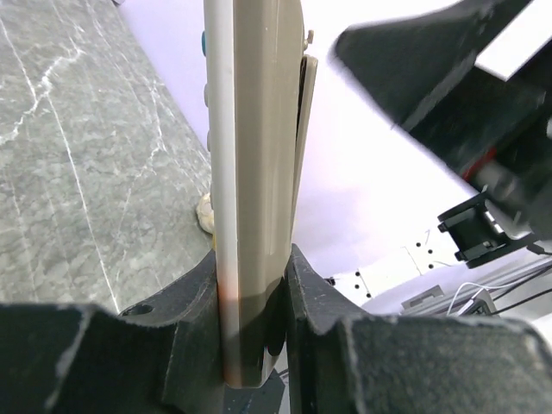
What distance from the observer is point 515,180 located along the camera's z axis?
0.526 ft

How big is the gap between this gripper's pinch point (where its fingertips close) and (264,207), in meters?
0.067

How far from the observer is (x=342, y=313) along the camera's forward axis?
7.6 centimetres

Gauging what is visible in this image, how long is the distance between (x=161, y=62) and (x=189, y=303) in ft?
2.814

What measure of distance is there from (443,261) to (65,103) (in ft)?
1.880

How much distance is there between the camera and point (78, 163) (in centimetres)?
40.7

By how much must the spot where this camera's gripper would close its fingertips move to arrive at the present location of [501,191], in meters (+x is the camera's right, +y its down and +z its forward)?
(0.115, -0.026, 0.012)

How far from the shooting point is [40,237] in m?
0.314

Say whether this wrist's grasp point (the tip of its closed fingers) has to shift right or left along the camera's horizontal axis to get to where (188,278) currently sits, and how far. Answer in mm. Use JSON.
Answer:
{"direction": "left", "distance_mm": 20}

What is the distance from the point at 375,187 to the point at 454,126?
0.629 meters

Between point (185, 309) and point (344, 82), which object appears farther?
point (344, 82)

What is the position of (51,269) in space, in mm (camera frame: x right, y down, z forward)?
(-206, 56, 308)

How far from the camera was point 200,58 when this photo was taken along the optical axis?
0.791 metres

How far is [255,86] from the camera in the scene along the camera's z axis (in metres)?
0.071

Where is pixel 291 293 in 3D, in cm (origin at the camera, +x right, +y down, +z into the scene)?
(0.5, 2.3, 9.1)

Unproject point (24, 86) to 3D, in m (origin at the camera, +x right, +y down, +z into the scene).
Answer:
(-0.295, -0.144, 0.393)

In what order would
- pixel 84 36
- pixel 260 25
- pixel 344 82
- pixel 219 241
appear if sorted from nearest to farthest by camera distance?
pixel 260 25
pixel 219 241
pixel 84 36
pixel 344 82

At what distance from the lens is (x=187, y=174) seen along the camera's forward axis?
0.648m

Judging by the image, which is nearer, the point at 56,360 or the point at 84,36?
the point at 56,360

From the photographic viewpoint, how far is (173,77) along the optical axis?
81.1cm

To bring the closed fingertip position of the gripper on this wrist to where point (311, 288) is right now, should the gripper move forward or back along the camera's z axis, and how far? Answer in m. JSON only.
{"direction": "back", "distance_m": 0.056}

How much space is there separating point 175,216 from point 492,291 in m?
0.703

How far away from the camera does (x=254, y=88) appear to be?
71 millimetres

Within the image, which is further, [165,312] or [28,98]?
[28,98]

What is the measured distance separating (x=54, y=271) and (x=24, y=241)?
3.7 centimetres

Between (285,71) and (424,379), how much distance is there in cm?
6.9

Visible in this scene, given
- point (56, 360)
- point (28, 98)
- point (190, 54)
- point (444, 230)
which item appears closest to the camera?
point (56, 360)
